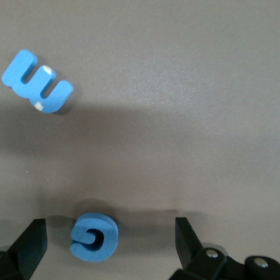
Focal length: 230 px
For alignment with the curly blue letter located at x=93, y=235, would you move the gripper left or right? That's left.
